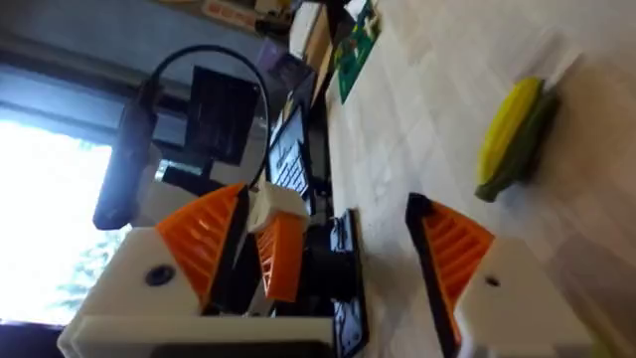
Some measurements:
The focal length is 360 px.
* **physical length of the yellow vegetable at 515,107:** 7.7 centimeters
